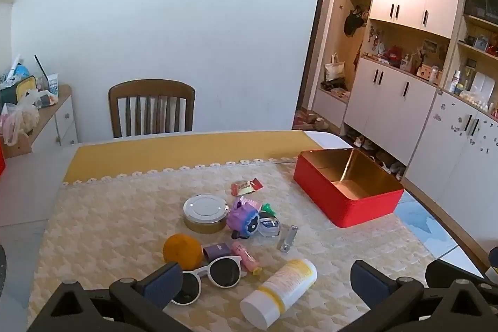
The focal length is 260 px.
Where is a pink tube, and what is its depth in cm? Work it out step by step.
Location: (237, 248)
Endpoints: (232, 243), (259, 273)
Span in pixels = sqrt((259 - 232)^2 + (273 - 243)^2) = 40 px
True span: about 5.9 cm
Distance = focal length * true span / span in pixels = 260 * 5.9 / 40 = 38.4 cm
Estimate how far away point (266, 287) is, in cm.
29.9
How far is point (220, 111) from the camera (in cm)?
136.7
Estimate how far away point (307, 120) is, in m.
3.09
